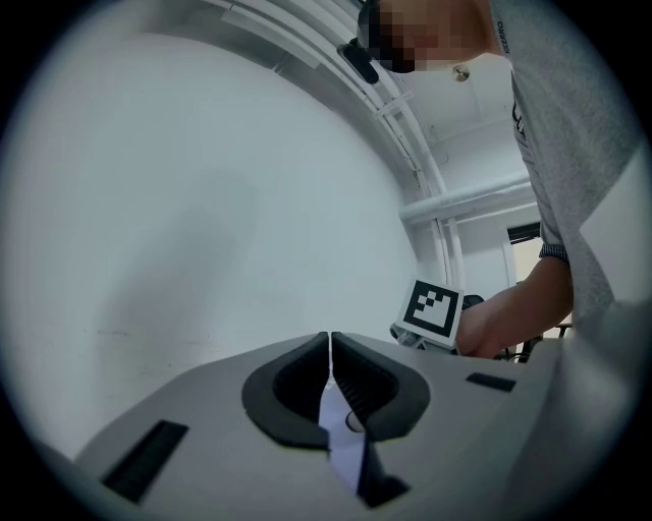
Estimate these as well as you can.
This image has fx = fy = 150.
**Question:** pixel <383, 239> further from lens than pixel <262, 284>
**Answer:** Yes

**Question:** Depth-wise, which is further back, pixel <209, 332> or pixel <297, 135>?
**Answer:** Pixel <297, 135>

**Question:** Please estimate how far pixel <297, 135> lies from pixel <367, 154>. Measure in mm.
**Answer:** ~701 mm

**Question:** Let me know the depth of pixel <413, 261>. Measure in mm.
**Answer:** ~1446 mm

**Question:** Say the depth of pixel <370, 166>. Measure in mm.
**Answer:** ~1081 mm

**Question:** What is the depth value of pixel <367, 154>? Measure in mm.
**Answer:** ~1101 mm

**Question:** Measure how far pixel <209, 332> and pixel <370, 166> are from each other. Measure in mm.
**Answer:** ~1340 mm

